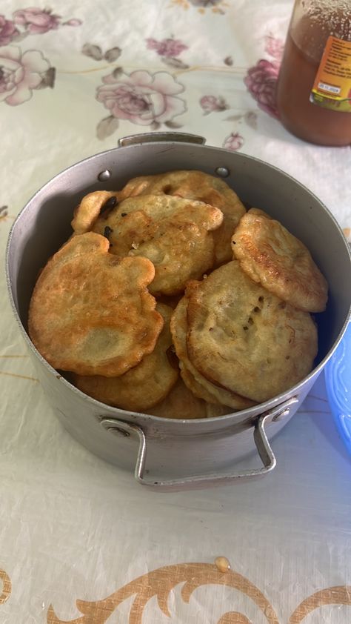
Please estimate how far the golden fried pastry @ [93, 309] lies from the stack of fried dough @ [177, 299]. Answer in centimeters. Around 6.6 centimeters.
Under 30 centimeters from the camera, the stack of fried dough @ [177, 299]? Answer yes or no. No.
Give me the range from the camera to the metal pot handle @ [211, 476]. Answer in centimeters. Around 47.3 centimeters.
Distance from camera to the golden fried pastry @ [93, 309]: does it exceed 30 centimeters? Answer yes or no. Yes.
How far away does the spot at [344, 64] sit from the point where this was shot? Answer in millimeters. Around 656 millimeters.
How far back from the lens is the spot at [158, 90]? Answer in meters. Around 0.814 meters.
